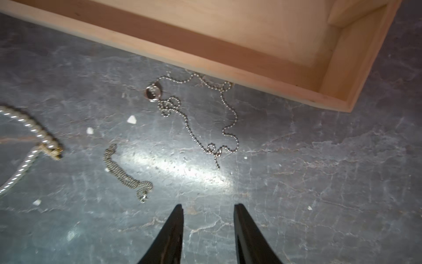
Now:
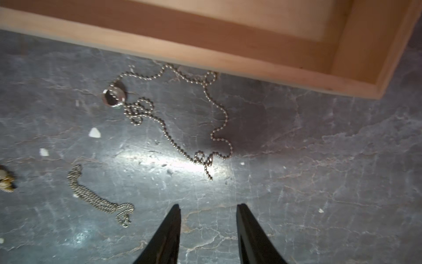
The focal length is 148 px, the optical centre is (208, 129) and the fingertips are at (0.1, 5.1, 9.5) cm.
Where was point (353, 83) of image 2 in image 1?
[330, 99]
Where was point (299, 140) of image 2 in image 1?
[293, 143]
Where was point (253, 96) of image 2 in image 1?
[258, 104]
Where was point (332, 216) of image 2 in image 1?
[320, 214]
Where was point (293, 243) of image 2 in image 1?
[284, 236]
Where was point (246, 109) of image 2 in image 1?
[252, 113]
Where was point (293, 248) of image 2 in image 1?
[284, 241]
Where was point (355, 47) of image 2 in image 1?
[336, 74]
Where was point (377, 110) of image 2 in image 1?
[357, 125]
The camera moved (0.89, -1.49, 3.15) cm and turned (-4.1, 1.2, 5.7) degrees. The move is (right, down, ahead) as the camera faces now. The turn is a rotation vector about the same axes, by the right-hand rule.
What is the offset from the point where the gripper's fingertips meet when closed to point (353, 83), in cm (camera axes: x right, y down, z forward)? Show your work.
Same point in image 1: (330, 99)
Lens distortion: small
With the camera's turn undone = (330, 99) rotated by (4.1, -1.2, -5.7) degrees = (323, 76)
Shift in x = 323 - 353 = -30 px
Pixels from centre = 323 - 208 = 115 px
Depth = (focal length * move right - pixels from centre * move ahead) / shift = (148 * 0.89 - 115 * 3.15) / (-30) = (131.72 - 362.25) / (-30) = -230.53 / (-30) = 7.7 cm
Right of the camera ≈ 7.6 cm
Down from the camera ≈ -2.2 cm
Offset = (right, down, depth) - fingertips = (7.6, -2.2, 7.7) - (0.1, 5.1, 9.5) = (7.5, -7.3, -1.8) cm
Would closing now pinch that exact spot? no
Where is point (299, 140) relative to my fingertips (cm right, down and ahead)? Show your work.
Same point in image 1: (293, 143)
Lens distortion: small
With the camera's turn undone = (293, 143) rotated by (4.1, -1.2, -5.7) degrees = (289, 124)
Shift in y = 124 - 140 = -16 px
Pixels from centre = 124 - 129 = -5 px
Depth = (focal length * move down - pixels from centre * move ahead) / shift = (148 * (-1.49) - (-5) * 3.15) / (-16) = (-220.52 - (-15.75)) / (-16) = -204.77 / (-16) = 12.8 cm
Right of the camera = (x - centre x) * depth / focal length = (299 - 208) * 12.8 / 148 = 7.9 cm
Down from the camera = (y - centre y) * depth / focal length = (140 - 129) * 12.8 / 148 = 1.0 cm
Offset = (right, down, depth) - fingertips = (7.9, 1.0, 12.8) - (0.1, 5.1, 9.5) = (7.8, -4.1, 3.3) cm
Would closing now pinch that exact spot? no
